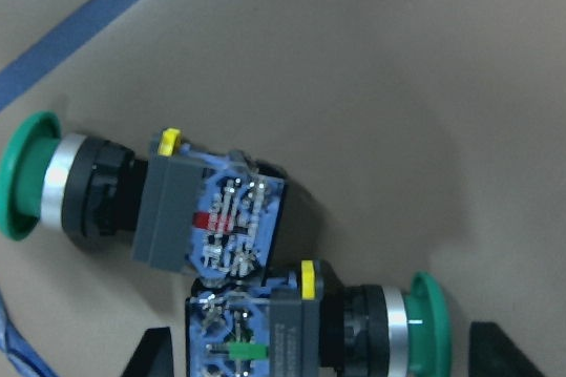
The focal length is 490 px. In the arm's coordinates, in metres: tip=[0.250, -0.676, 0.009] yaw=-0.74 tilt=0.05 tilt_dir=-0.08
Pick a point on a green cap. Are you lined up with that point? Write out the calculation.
Green cap: pixel (27, 154)
Where the gripper would land: (316, 336)
Offset right in the picture ≈ -0.081 m
Offset up in the picture ≈ 0.063 m
Picture right, in the arm's axes = (cos(yaw), sin(yaw)) = (cos(-0.74), sin(-0.74)) = (0.738, -0.674)
Picture up, in the arm's axes = (-sin(yaw), cos(yaw)) = (0.674, 0.738)
Move = offset right × picture right + offset up × picture up = -0.081 × (0.738, -0.674) + 0.063 × (0.674, 0.738) = (-0.017, 0.101) m
Target = tip + move = (0.250, -0.676) + (-0.017, 0.101) = (0.233, -0.575) m
Length of the move = √((-0.017)² + 0.101²) = 0.102 m
Lined up (within 0.02 m)? 0.102 ≥ 0.02, so no
